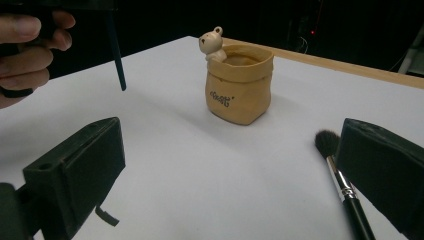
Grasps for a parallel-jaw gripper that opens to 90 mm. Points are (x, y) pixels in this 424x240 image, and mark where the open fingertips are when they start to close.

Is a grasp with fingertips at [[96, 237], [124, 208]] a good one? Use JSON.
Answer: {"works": true}

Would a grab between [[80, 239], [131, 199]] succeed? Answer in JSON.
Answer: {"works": true}

